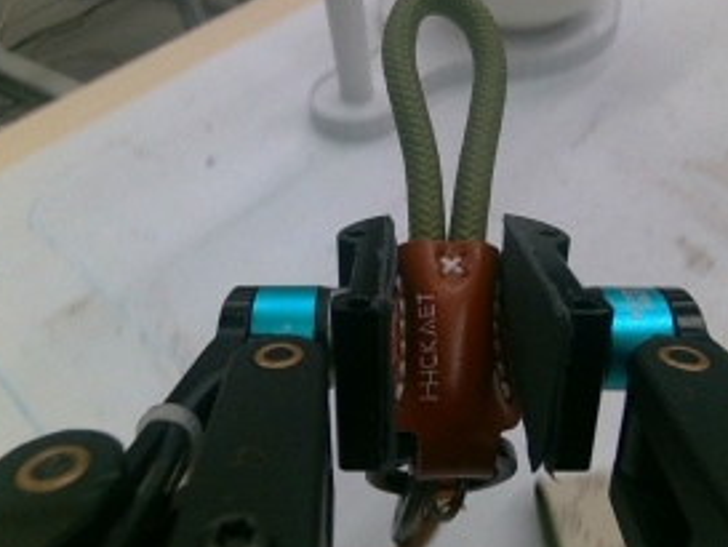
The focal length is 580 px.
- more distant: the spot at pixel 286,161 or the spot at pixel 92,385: The spot at pixel 286,161.
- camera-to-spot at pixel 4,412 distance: 24.4 centimeters.
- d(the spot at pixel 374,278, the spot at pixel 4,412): 22.2 centimeters.
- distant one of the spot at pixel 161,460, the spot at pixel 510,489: The spot at pixel 510,489.
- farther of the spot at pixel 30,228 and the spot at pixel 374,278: The spot at pixel 30,228.
